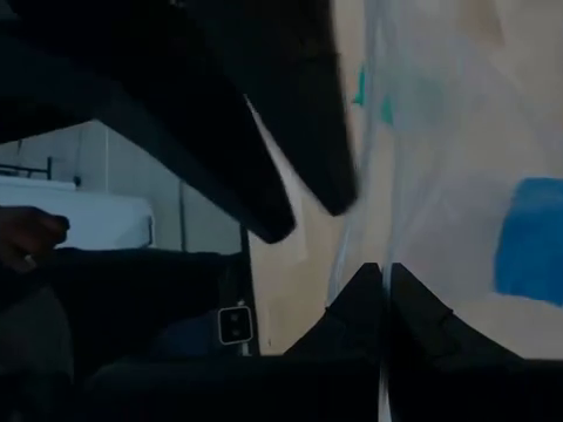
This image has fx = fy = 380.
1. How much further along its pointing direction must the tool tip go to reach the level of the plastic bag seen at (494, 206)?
170 millimetres
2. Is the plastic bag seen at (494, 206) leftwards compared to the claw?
No
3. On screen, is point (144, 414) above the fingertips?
No
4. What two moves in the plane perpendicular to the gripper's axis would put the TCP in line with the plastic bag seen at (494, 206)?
Right 104 millimetres, down 39 millimetres
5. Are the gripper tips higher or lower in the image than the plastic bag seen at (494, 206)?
Lower
